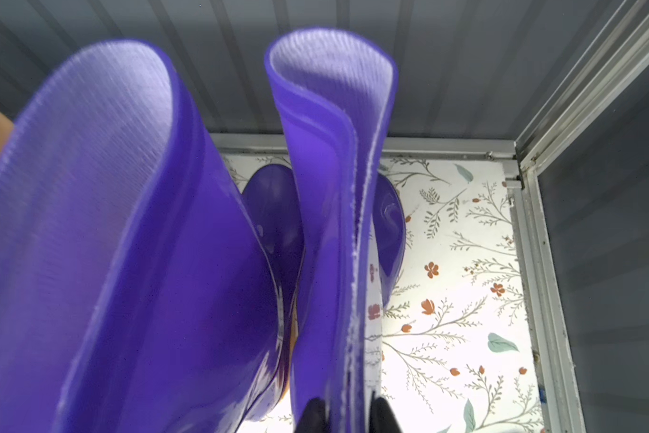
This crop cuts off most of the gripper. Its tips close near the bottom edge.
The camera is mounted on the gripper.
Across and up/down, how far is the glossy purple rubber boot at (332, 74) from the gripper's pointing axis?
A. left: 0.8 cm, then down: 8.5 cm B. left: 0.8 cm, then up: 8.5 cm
B. left: 0.8 cm, then up: 8.5 cm

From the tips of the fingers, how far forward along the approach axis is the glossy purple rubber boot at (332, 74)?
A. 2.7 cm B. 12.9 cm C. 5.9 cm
C. 5.9 cm

